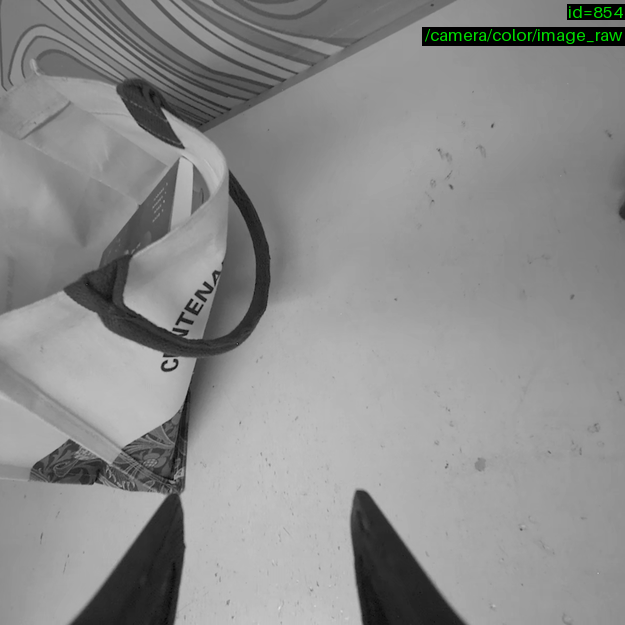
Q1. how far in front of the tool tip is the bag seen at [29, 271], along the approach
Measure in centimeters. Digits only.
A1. 28.9

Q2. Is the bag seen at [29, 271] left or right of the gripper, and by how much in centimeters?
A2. 26.0 left

